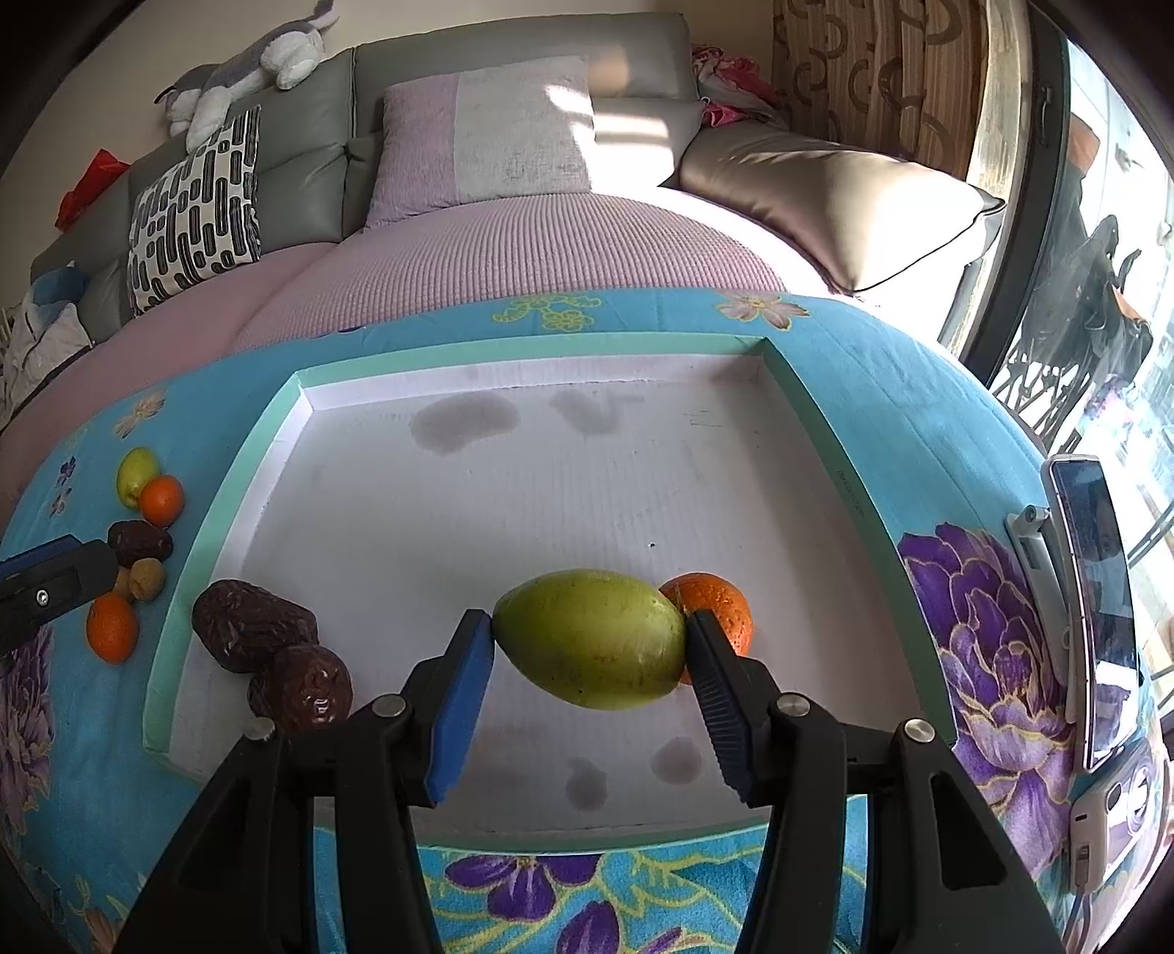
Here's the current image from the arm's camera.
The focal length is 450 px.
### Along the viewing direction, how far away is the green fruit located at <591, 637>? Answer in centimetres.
It's 10.4cm away.

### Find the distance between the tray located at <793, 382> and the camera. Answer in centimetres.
Depth: 21.4cm.

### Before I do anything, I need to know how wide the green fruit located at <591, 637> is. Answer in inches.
Looks like 1.9in.

